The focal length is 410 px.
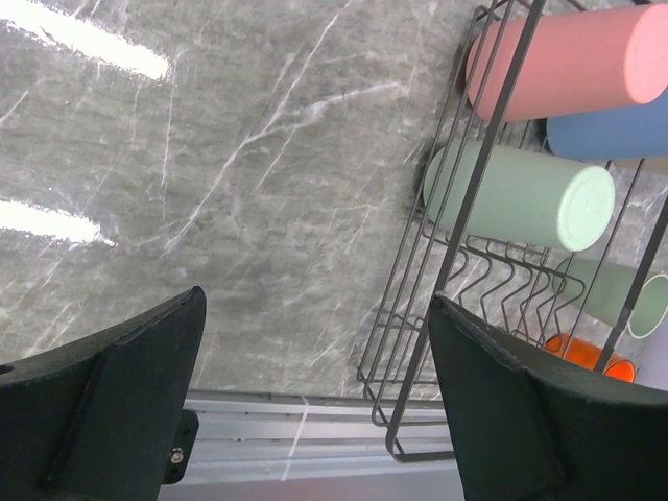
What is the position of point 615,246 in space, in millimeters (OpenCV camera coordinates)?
(403, -9, 576)

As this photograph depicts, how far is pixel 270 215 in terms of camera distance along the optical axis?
1.140 ft

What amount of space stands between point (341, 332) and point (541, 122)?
0.317 metres

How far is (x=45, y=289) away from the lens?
291 mm

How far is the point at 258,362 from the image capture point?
1.251 feet

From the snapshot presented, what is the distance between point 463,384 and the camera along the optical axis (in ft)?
0.357

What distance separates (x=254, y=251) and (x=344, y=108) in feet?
0.475

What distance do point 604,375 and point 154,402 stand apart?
107 millimetres

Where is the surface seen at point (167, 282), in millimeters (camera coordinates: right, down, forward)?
(-132, 23, 326)

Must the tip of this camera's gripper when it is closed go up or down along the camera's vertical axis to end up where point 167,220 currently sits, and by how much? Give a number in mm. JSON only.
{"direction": "up", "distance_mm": 43}

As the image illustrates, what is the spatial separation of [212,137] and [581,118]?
0.341m

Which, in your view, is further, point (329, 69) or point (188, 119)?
point (329, 69)

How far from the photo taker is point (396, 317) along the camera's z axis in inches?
17.21

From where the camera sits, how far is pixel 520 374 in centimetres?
7.8

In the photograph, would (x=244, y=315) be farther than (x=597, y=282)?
No

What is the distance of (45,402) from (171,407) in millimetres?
57

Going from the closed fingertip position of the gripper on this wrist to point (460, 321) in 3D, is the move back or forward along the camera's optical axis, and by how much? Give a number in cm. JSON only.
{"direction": "back", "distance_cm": 3.6}

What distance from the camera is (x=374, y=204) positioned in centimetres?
38.7

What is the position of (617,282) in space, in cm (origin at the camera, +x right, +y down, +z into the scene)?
(32.2, 3.3, 45.7)

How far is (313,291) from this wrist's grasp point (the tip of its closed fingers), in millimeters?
237

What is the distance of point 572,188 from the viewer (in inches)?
10.47

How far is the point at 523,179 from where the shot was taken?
29.1 centimetres

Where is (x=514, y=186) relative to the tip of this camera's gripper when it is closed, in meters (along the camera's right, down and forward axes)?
(0.138, -0.066, 0.147)

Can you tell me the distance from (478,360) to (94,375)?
85mm

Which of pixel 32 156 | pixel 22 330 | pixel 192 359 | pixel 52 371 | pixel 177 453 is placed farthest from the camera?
pixel 177 453

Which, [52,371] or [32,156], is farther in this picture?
[32,156]

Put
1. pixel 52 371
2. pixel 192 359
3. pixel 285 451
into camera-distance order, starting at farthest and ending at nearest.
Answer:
pixel 285 451 > pixel 192 359 > pixel 52 371
